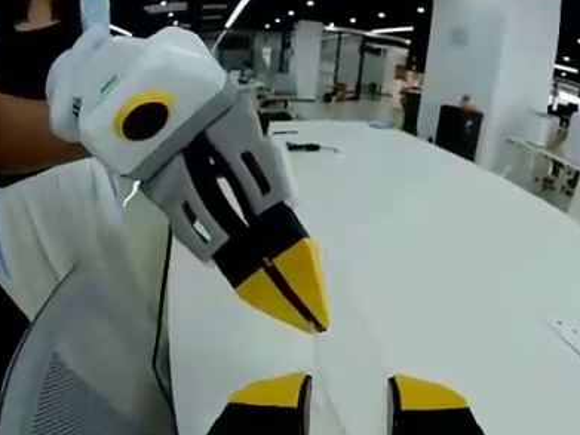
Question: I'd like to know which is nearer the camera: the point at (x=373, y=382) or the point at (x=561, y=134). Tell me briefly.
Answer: That would be the point at (x=373, y=382).

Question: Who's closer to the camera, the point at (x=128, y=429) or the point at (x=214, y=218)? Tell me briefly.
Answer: The point at (x=214, y=218) is nearer the lens.

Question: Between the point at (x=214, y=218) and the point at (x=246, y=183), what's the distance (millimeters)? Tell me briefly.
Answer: Close to 27 mm.

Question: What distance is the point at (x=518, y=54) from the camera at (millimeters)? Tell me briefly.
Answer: About 1799 mm from the camera.

